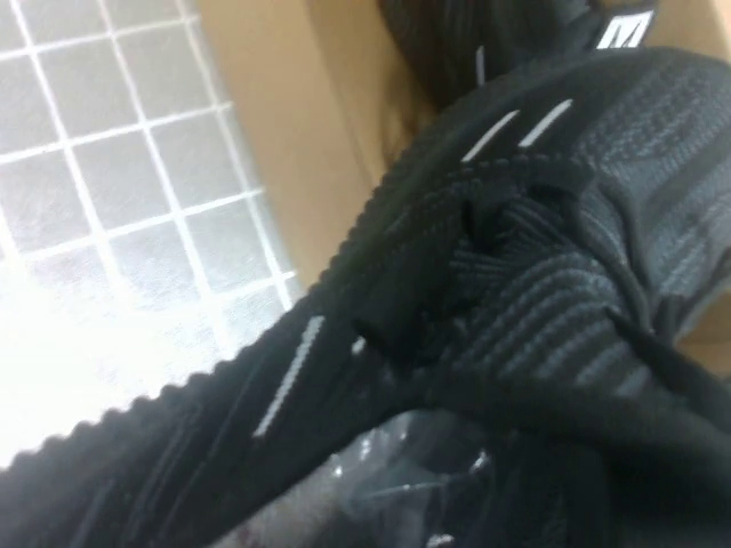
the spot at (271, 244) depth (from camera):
37.1 centimeters.
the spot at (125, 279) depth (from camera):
34.1 centimeters.
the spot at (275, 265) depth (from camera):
37.1 centimeters.
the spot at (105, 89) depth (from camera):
34.9 centimeters.
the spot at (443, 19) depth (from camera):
36.7 centimeters.
